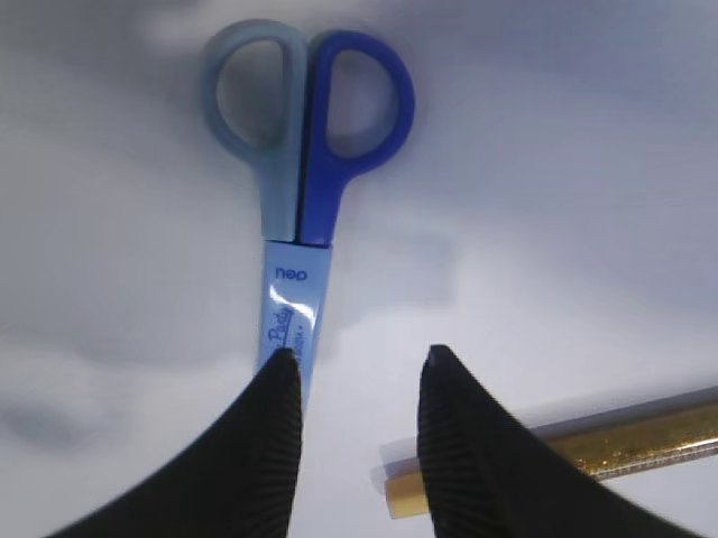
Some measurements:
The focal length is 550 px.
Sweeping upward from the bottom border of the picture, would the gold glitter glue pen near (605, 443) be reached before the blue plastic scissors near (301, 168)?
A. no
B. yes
B. yes
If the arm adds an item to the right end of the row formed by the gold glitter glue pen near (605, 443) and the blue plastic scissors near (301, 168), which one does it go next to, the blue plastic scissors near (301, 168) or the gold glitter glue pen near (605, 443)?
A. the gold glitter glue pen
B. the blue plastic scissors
A. the gold glitter glue pen
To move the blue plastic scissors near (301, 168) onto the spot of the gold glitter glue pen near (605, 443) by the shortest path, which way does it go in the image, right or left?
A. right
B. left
A. right
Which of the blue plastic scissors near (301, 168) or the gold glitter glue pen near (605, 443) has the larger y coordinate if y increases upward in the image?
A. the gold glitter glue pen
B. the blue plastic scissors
B. the blue plastic scissors
